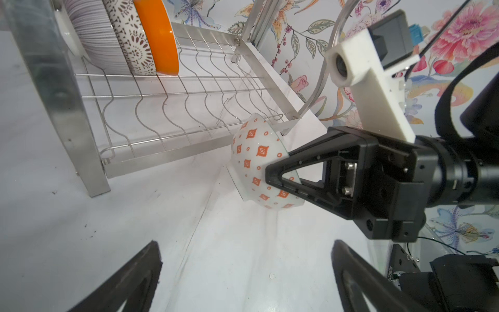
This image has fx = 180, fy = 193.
Prompt: In this wrist-cam shot, is the orange bowl at (153, 13) on the left or the right side of the fingers?
Response: left

Prompt: In this wrist-cam shot, is the white orange-diamond ceramic bowl at (258, 148) on the left or the right side of the fingers?
Response: right

Prompt: My hand camera: how far up or down to the orange bowl at (153, 13) from my aim? Write numbers in words.
Response: up by one hundred forty millimetres

Prompt: you need to point at the white orange-diamond ceramic bowl at (258, 148) - up or down in your camera picture?
Response: up

